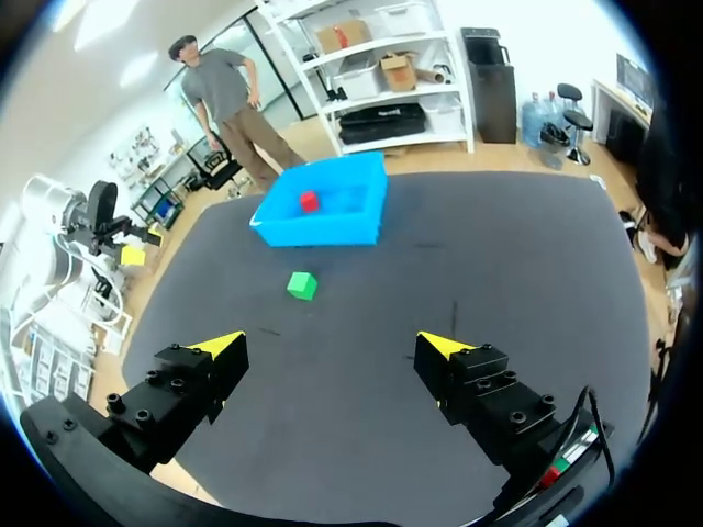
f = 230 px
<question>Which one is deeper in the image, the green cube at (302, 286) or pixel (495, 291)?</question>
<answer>The green cube at (302, 286), it's more distant.</answer>
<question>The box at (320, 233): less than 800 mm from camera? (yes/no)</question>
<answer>yes</answer>
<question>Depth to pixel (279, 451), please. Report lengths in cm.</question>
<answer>Maybe 21.4 cm.</answer>
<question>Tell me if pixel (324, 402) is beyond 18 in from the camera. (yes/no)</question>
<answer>no</answer>
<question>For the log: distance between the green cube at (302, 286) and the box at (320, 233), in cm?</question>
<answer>Just about 9.2 cm.</answer>
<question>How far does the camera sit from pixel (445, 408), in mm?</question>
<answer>Its depth is about 71 mm.</answer>
